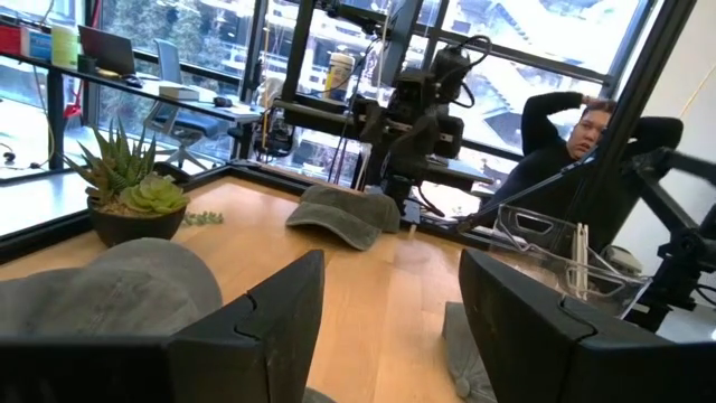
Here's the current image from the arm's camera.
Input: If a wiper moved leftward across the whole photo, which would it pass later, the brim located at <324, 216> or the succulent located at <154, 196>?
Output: the succulent
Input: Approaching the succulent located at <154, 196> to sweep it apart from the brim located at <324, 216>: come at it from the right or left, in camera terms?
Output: right
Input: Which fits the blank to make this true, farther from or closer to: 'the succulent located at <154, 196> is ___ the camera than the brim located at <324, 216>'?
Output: closer to
